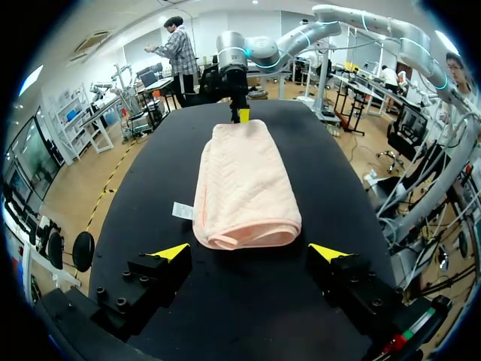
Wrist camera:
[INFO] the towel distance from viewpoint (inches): 11
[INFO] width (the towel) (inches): 8
